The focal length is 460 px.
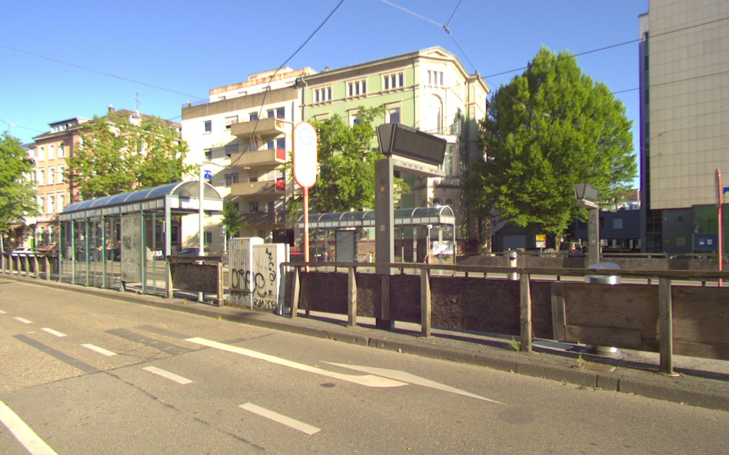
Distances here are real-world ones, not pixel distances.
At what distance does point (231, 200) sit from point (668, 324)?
43.0 m

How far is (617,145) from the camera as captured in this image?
103 ft

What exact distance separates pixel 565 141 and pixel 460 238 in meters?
10.1

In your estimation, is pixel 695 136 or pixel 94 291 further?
pixel 695 136

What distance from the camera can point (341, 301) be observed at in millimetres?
7582

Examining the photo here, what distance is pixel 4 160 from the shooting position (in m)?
53.6

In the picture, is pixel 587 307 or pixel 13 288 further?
pixel 13 288

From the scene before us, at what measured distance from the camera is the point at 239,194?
137ft

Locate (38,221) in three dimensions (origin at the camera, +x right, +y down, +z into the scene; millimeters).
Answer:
(-43440, -796, 59584)

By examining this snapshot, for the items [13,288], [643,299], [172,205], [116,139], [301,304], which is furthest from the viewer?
[116,139]

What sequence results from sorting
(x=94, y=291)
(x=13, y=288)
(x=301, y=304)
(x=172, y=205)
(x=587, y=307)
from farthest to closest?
1. (x=13, y=288)
2. (x=94, y=291)
3. (x=172, y=205)
4. (x=301, y=304)
5. (x=587, y=307)

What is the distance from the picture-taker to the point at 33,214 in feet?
179

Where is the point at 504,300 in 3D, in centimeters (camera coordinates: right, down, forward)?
(177, 91, 580)

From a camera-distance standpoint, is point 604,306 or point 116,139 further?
point 116,139

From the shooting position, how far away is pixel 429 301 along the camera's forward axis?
6372 millimetres

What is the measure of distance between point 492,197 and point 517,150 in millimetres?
3279

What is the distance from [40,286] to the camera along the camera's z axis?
53.9 ft

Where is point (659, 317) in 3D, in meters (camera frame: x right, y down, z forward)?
(3.02, 0.90, 4.73)

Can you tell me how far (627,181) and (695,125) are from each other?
18.1 feet

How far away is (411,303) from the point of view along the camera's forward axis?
664cm

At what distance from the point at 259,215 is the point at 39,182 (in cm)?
3905

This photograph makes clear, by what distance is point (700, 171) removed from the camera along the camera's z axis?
107ft

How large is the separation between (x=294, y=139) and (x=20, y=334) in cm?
570
